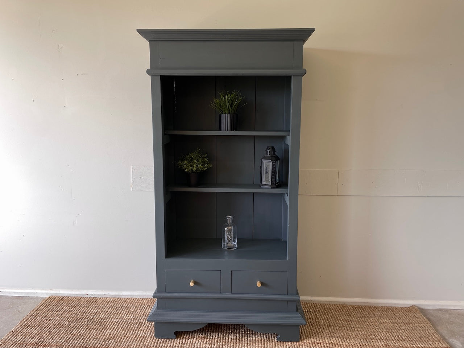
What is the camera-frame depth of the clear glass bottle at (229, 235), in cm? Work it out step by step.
Edges: (229, 215), (229, 250)
Real span parallel to the image plane ≈ 22.2 cm
Apparent span = 250 - 215 = 35 px
Focal length ≈ 340 px
Depth = focal length × real span / apparent span = 340 × 22.2 / 35 = 215.7 cm
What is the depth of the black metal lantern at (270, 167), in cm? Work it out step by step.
Edges: (270, 146), (270, 187)
Real span parallel to the image plane ≈ 25.7 cm
Apparent span = 187 - 146 = 41 px
Depth = focal length × real span / apparent span = 340 × 25.7 / 41 = 213.1 cm
